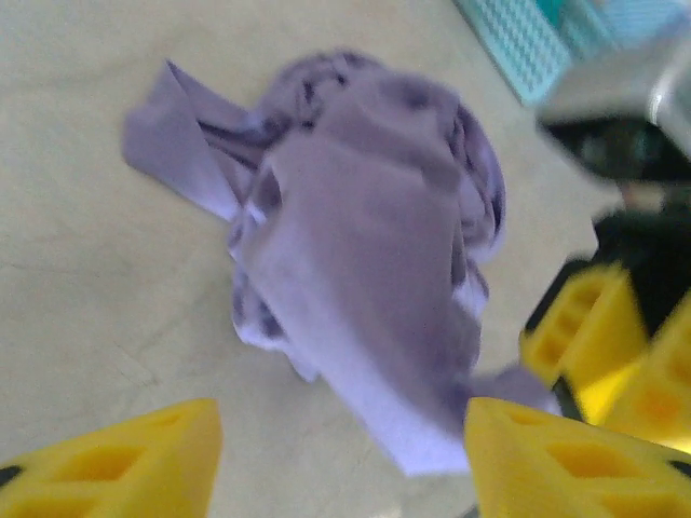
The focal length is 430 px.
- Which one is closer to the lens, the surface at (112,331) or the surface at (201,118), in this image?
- The surface at (112,331) is nearer the lens.
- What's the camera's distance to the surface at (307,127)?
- 337 mm.
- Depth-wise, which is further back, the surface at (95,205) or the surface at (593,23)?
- It would be the surface at (593,23).
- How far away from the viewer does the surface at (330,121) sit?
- 288 mm from the camera.
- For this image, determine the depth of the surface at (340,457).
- Close to 269 mm.
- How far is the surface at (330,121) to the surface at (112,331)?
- About 189 mm, straight-line.
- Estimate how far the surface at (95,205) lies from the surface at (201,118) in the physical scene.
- Roughly 95 mm in a straight line.
